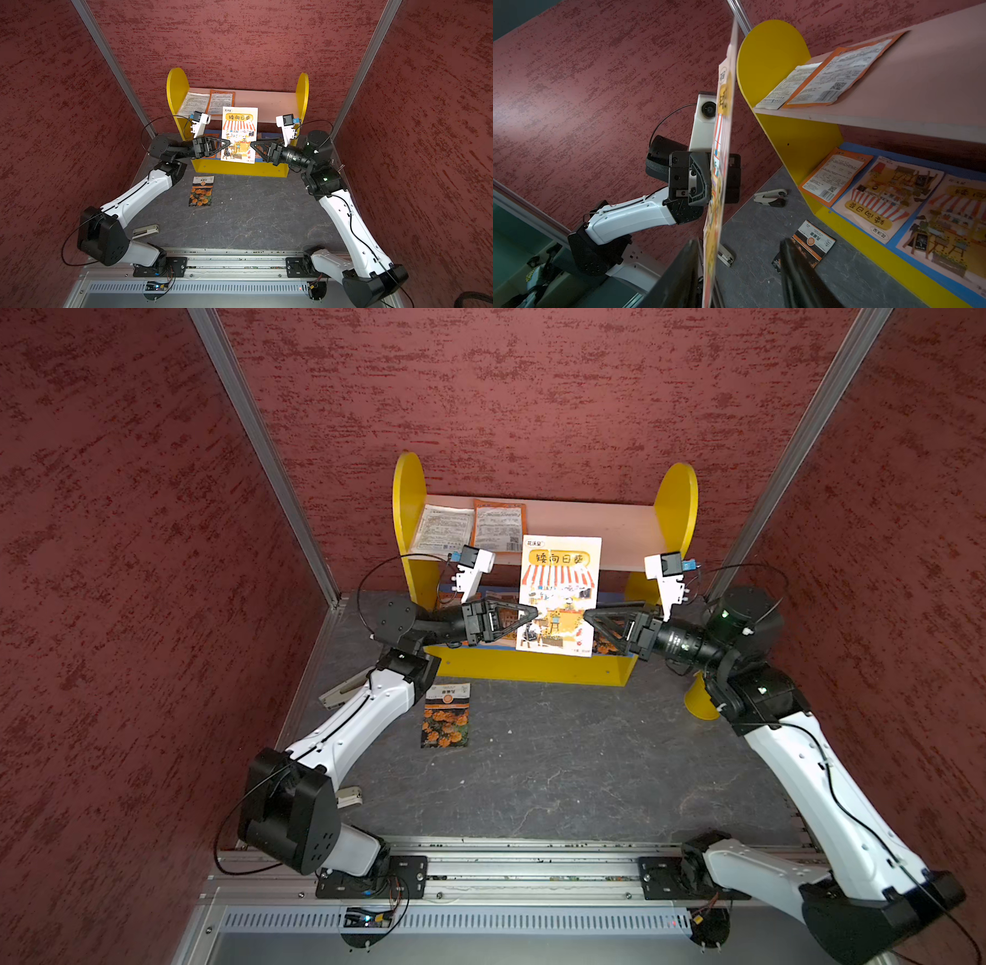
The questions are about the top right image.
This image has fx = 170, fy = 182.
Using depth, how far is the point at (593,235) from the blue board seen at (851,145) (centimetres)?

roughly 67.8 centimetres

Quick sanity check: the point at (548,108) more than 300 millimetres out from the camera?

yes

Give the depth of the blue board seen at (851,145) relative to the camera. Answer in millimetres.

roughly 517 millimetres

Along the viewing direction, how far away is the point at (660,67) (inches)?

roughly 25.4 inches

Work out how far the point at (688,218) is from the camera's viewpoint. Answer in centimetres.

roughly 33.4 centimetres

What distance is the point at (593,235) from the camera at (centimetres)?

roughly 35.2 centimetres

